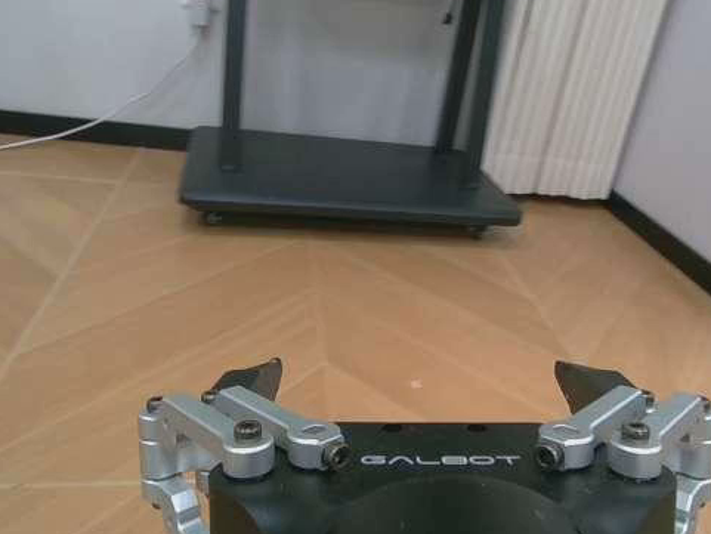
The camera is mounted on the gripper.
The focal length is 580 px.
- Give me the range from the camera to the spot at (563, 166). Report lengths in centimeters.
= 145.6
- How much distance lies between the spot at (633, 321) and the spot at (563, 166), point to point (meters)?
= 0.551
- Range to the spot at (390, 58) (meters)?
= 1.427
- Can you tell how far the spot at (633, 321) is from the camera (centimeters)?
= 104.2
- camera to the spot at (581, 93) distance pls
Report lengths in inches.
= 53.9
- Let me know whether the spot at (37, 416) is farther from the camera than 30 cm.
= yep
